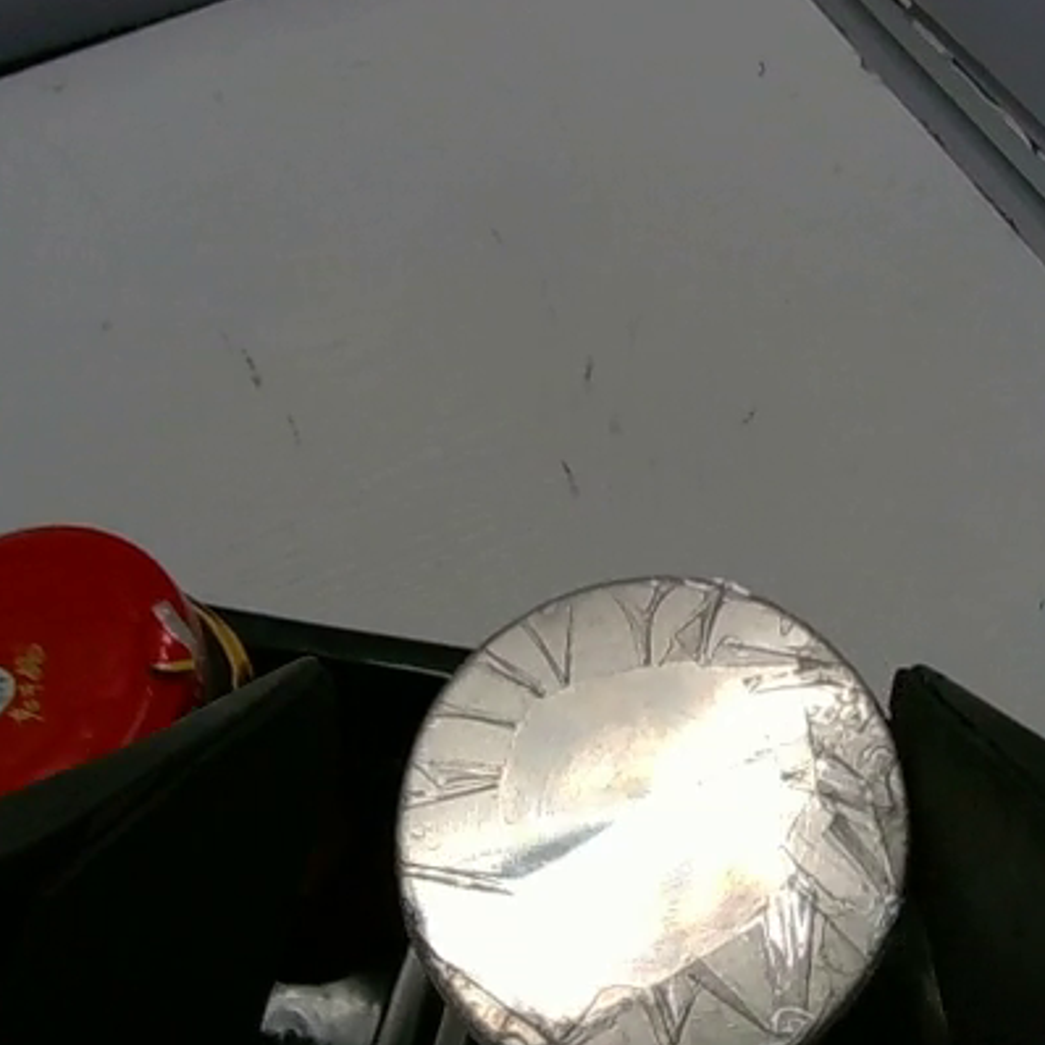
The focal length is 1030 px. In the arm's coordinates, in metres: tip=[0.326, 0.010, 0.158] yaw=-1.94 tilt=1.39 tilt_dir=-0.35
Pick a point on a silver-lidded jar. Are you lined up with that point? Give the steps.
Silver-lidded jar: at (649, 815)
Going straight down, the gripper lands at: (611, 689)
Offset right in the picture ≈ 0.007 m
Offset up in the picture ≈ -0.020 m
Picture right, in the arm's axes = (cos(yaw), sin(yaw)) = (cos(-1.94), sin(-1.94)) = (-0.361, -0.933)
Picture up, in the arm's axes = (-sin(yaw), cos(yaw)) = (0.933, -0.361)
Move = offset right × picture right + offset up × picture up = 0.007 × (-0.361, -0.933) + (-0.020) × (0.933, -0.361) = (-0.021, 0.001) m
New position = tip + move = (0.326, 0.010) + (-0.021, 0.001) = (0.305, 0.011) m
Distance to move = √((-0.021)² + 0.001²) = 0.021 m
Lined up (within 0.02 m)? 0.021 ≥ 0.02, so no
